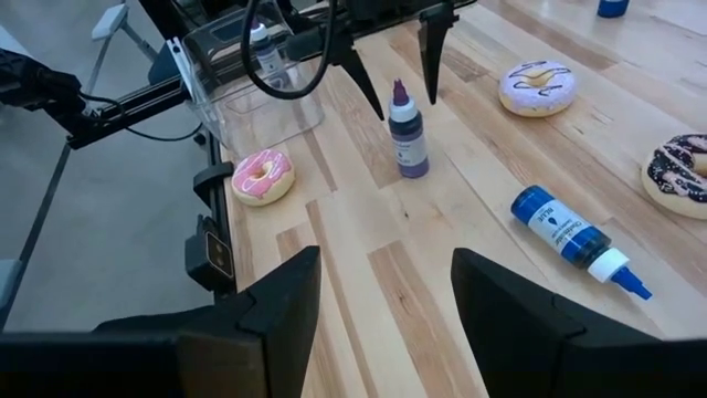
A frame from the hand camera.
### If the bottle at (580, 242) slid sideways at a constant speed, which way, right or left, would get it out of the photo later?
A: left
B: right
A

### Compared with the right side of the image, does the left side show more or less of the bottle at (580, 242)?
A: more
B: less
B

